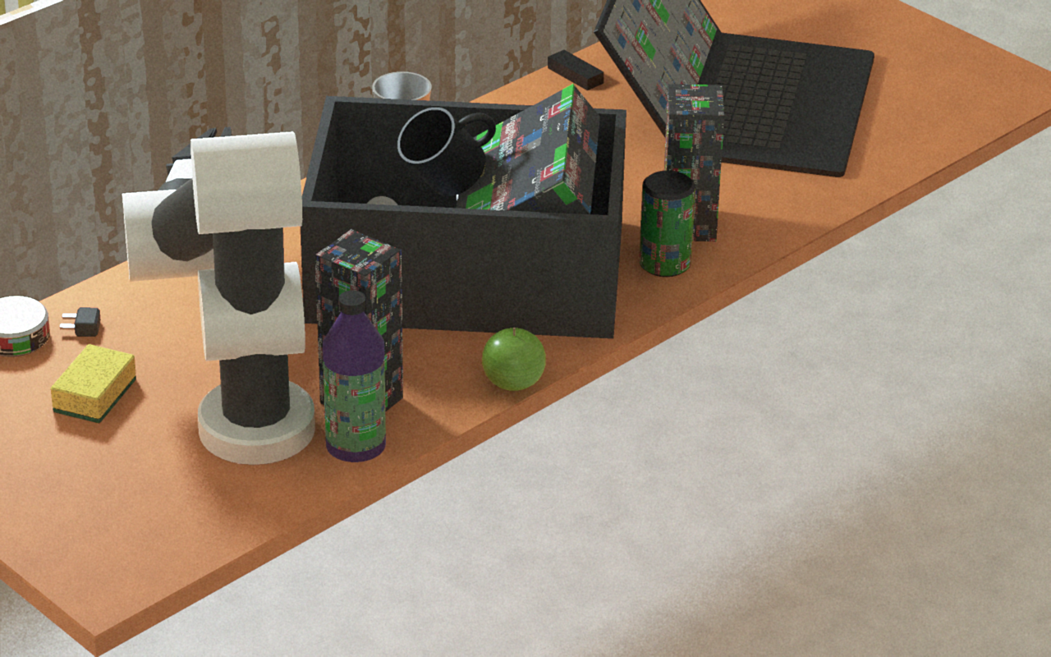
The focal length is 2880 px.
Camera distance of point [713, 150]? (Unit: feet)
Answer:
11.8 feet
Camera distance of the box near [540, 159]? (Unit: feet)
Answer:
11.4 feet
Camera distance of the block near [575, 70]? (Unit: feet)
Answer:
13.1 feet
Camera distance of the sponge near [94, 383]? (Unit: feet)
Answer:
11.0 feet
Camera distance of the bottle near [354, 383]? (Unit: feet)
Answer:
10.6 feet
